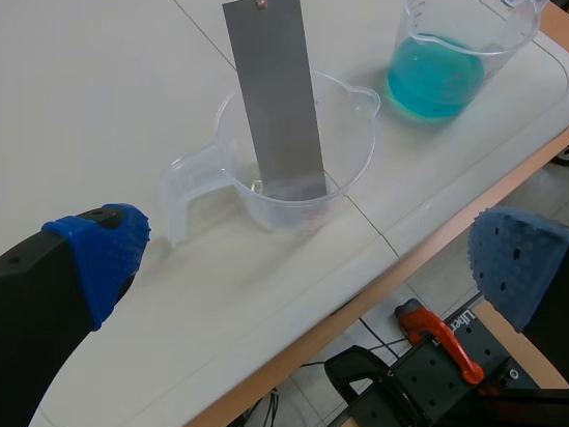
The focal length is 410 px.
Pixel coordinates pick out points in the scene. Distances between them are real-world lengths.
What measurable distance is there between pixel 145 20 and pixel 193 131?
0.137 meters

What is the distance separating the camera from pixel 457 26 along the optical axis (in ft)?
1.159

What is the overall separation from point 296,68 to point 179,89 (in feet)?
0.471

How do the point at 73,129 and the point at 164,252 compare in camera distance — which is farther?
the point at 73,129

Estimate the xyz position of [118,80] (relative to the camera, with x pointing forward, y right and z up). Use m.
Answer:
(0.349, -0.145, 0.117)

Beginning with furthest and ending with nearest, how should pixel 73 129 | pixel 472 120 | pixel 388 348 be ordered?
pixel 388 348 → pixel 472 120 → pixel 73 129

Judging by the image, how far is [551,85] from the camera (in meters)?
0.381

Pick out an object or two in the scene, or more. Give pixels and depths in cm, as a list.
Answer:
- plate (278, 93): 25.4 cm

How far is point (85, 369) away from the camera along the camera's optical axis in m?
0.252

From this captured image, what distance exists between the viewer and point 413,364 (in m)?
0.400

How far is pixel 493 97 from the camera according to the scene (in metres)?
0.371

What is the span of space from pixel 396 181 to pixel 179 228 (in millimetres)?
173

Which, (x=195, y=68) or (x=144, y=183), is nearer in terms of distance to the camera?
(x=144, y=183)

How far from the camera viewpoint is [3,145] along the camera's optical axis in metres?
0.313

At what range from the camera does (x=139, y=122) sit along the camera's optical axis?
0.334m

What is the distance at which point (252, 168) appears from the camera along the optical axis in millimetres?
323

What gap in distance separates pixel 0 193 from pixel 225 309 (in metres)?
0.192

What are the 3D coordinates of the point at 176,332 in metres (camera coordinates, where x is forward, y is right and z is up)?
(0.266, -0.071, -0.078)
